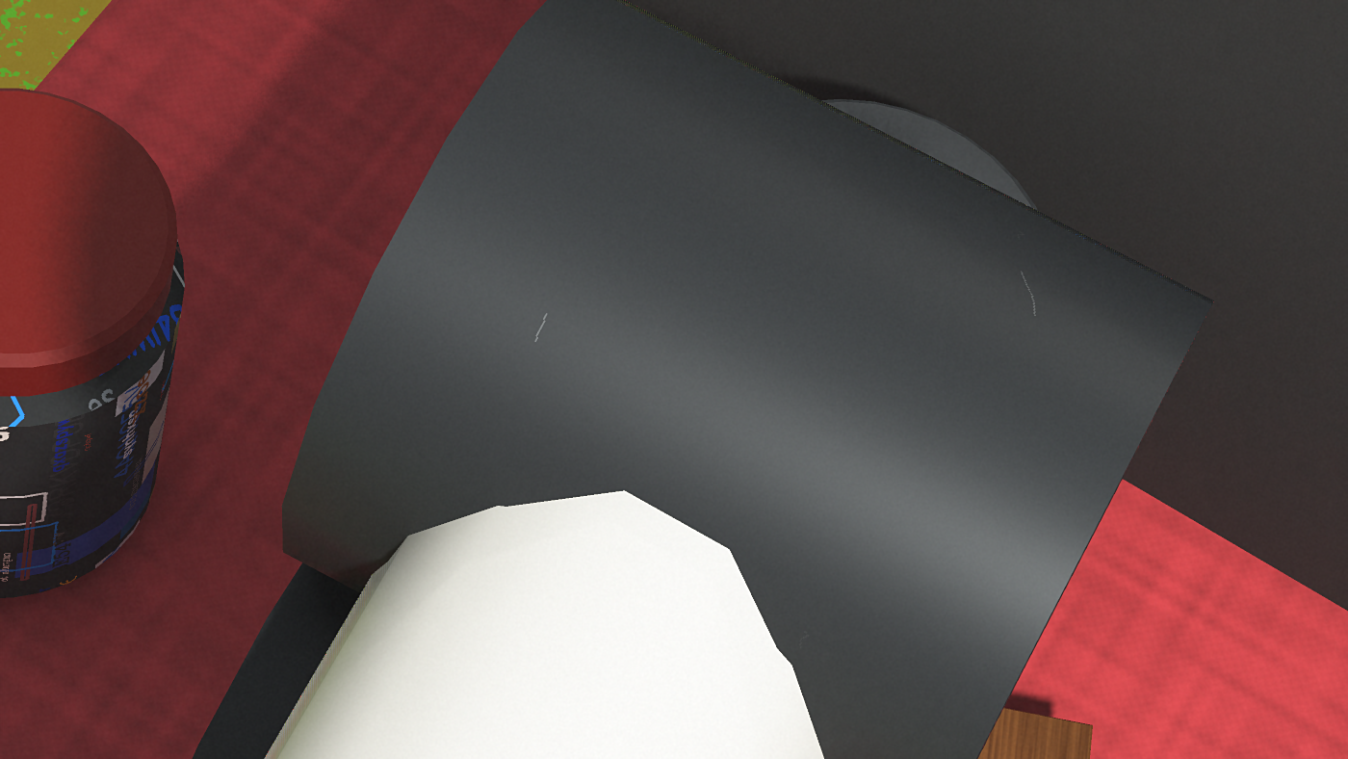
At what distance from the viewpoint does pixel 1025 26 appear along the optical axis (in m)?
0.931

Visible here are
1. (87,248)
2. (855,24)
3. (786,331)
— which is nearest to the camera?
(786,331)

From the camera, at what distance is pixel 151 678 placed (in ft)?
3.156

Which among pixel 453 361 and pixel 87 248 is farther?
pixel 87 248

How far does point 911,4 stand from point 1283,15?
90 mm

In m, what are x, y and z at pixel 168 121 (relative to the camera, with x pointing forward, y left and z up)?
(1.035, 0.115, 0.058)

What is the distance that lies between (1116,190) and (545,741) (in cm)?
36.0

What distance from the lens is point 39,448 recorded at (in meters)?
0.907

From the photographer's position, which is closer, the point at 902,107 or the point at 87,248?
the point at 87,248

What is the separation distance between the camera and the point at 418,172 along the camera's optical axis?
1.039 m

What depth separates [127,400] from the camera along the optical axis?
91.1cm

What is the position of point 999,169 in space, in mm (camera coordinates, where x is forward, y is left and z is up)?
(920, -66, 42)

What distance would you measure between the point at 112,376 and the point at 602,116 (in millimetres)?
280

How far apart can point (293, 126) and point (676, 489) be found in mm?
421

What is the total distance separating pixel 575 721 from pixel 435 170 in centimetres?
8.0

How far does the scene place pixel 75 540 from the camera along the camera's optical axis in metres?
0.948

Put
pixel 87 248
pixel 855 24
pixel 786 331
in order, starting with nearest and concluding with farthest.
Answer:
pixel 786 331, pixel 87 248, pixel 855 24

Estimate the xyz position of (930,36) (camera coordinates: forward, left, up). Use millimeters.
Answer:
(949, -53, 71)

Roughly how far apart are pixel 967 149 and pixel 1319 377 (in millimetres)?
100

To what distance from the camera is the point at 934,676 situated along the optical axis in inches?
24.89

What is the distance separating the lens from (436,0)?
106.5cm

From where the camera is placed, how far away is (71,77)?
1.036 meters

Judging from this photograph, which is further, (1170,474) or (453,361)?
(1170,474)
